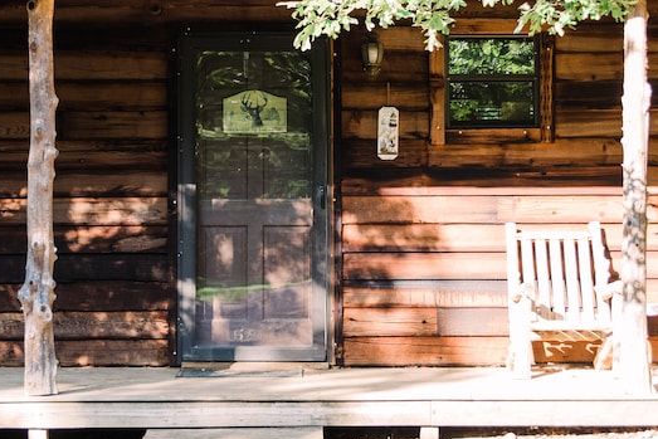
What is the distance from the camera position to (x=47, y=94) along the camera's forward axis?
532cm

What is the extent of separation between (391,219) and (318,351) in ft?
2.91

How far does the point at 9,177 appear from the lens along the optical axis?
21.2 ft

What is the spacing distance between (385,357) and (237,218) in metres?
1.21

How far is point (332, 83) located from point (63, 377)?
2.25 metres

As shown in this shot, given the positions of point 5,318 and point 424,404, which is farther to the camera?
point 5,318

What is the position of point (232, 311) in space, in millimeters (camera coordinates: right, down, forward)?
(-570, 539, 6422)

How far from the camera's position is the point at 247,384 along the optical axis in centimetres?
580

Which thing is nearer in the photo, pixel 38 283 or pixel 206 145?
pixel 38 283

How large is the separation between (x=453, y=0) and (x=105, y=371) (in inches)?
121

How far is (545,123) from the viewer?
6300mm

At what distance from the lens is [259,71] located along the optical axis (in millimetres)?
6328

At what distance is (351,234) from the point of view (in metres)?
6.38

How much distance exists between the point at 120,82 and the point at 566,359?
3.08m

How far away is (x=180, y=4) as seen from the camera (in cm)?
630

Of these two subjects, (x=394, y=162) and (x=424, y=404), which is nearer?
(x=424, y=404)

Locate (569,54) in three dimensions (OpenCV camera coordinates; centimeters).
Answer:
(142, -97, 630)

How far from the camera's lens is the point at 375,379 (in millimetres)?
5983

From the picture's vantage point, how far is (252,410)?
533cm

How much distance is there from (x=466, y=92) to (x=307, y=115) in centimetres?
95

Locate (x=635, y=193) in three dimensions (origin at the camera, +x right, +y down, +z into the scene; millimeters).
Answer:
(1500, -130, 5237)
